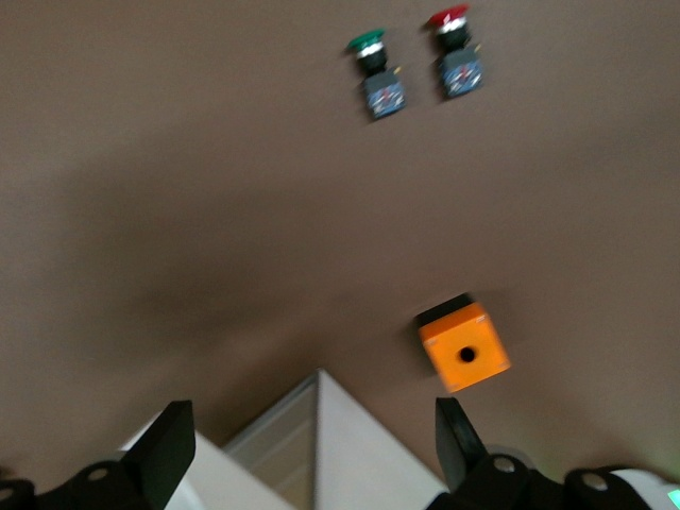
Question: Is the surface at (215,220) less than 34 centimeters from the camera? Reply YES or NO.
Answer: NO.

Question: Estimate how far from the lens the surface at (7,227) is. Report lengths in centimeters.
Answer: 48.4 centimeters.

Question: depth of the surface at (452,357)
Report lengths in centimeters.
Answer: 46.5 centimeters.

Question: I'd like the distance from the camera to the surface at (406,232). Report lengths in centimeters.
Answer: 48.4 centimeters.

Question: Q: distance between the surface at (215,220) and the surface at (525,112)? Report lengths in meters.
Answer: 0.367 meters.

